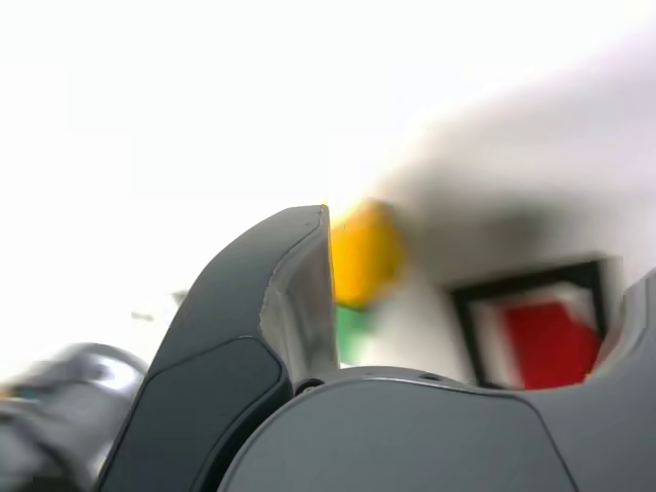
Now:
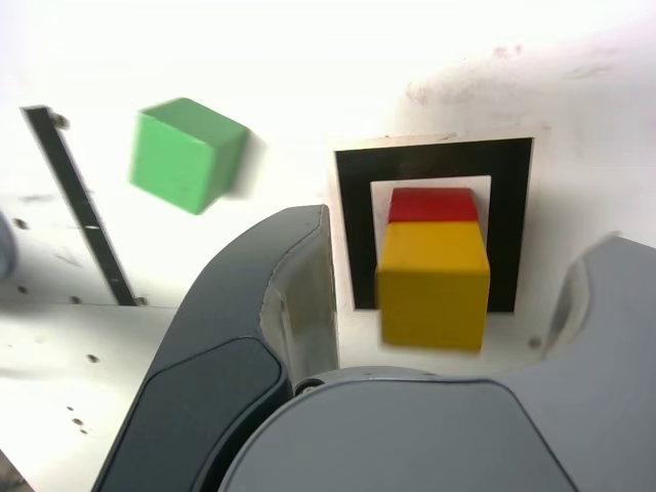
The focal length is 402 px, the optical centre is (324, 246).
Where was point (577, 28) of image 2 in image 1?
[634, 172]
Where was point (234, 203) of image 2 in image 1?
[364, 340]
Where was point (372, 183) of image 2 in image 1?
[484, 307]
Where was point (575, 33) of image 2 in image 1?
[634, 176]
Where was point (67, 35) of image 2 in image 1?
[219, 239]
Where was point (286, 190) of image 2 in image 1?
[409, 323]
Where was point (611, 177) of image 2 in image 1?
out of view
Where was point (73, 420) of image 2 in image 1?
out of view
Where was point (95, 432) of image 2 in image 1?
out of view
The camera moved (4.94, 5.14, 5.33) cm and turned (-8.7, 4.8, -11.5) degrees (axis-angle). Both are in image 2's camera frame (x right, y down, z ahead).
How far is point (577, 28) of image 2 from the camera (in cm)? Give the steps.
In image 1: (634, 172)
Lens distortion: small
With the camera's turn undone = (634, 172) rotated by (8.7, -4.8, 11.5) degrees = (605, 173)
Shift in y = 173 − 28 = 145 px
Pixels from centre = 173 − 246 = -73 px
Depth = (focal length × move down − pixels from centre × move ahead) ÷ shift = (402 × 5.14 − (-73) × 5.33) ÷ 145 = (2066.28 − (-389.09)) ÷ 145 = 2455.37 ÷ 145 = 16.9 cm
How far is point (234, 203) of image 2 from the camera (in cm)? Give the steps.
In image 1: (364, 340)
Lens distortion: small
With the camera's turn undone = (364, 340) rotated by (8.7, -4.8, 11.5) degrees = (317, 280)
Shift in x = 317 − 234 = 83 px
Pixels from centre = 317 − 324 = -7 px
Depth = (focal length × move right − pixels from centre × move ahead) ÷ shift = (402 × 4.94 − (-7) × 5.33) ÷ 83 = (1985.88 − (-37.31)) ÷ 83 = 2023.19 ÷ 83 = 24.4 cm
